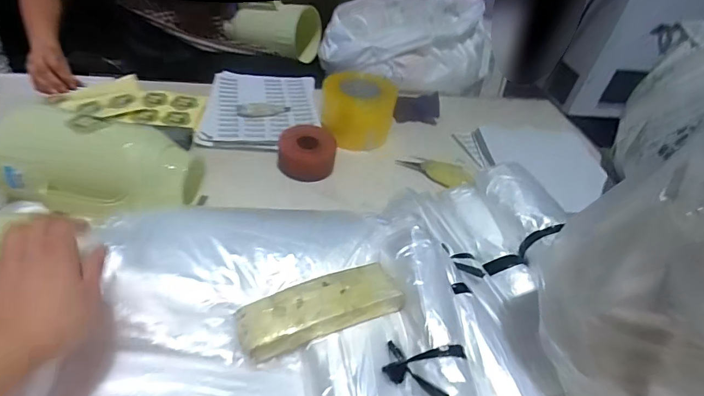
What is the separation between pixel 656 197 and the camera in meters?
0.336

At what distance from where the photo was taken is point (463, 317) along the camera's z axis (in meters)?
0.475

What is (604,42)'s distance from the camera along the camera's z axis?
2108mm

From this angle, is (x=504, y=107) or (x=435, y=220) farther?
(x=504, y=107)

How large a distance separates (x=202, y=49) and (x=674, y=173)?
110.5 cm

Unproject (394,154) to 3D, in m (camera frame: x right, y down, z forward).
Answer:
(0.077, -0.080, 0.838)

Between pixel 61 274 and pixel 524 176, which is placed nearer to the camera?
pixel 61 274

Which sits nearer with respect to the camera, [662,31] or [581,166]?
[581,166]

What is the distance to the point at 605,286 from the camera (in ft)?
1.207

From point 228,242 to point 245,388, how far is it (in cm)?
16.3

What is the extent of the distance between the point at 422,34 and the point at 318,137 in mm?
457

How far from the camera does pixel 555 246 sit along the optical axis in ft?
1.404

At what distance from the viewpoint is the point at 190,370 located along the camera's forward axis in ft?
1.351

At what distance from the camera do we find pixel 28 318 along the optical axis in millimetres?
287

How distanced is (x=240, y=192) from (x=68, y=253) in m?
0.366

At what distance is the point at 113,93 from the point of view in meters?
0.836

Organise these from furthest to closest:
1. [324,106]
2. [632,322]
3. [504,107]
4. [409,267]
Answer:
[504,107] > [324,106] > [409,267] > [632,322]

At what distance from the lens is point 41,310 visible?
298 millimetres

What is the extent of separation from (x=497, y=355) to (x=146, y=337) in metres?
0.356

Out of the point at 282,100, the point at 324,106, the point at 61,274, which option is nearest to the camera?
the point at 61,274

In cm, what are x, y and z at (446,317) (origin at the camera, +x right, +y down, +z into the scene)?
(9.5, 12.3, 44.8)

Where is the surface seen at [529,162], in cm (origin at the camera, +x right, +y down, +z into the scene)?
(43.1, -8.4, 112.9)

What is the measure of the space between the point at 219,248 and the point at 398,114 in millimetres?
594
